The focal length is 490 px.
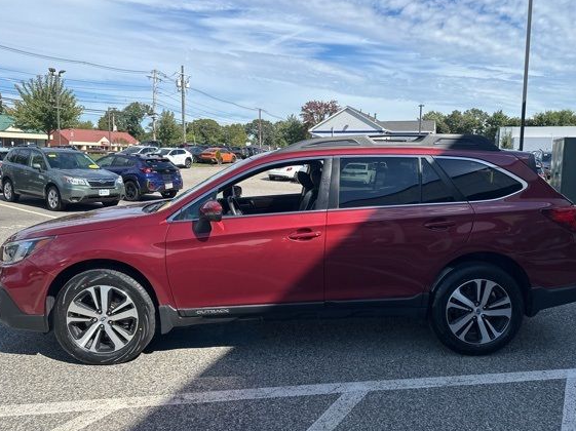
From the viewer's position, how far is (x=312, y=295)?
3908 millimetres

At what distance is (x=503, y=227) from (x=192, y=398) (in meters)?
2.72

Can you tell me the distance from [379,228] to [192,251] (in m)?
1.48

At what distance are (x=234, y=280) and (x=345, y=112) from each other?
48.0 metres

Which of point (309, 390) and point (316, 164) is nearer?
point (309, 390)

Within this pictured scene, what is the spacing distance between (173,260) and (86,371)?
1087 millimetres

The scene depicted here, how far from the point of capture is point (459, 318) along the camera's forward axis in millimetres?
3962

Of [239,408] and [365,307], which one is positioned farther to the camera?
[365,307]

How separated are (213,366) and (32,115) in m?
46.1

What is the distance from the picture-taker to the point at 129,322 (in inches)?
153

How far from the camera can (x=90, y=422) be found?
310 cm

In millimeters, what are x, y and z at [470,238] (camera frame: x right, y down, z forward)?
(1467, 185, 3890)

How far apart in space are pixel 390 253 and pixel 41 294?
2.74 m

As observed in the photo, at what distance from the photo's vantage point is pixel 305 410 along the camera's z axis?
3.19m

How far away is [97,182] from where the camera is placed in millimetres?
12961

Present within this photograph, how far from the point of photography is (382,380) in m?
3.60

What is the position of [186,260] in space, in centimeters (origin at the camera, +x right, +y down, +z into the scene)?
(-78, 34, 379)

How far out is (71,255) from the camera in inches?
149

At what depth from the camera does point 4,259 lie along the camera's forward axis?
4.03 meters

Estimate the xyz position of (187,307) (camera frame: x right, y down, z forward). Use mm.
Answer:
(-793, 725, 3876)
